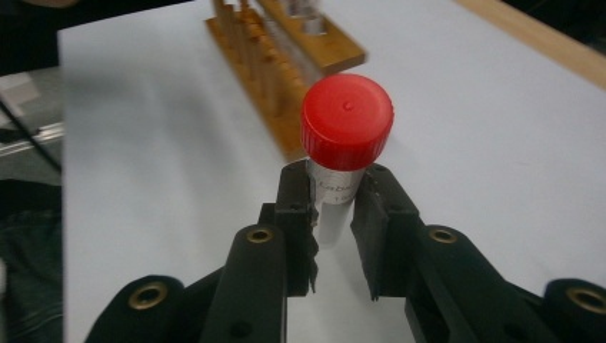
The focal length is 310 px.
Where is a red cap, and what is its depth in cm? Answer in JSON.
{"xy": [348, 109], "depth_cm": 5.8}
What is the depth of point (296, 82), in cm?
30.6
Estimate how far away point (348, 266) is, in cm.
21.1
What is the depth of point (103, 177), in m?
0.258
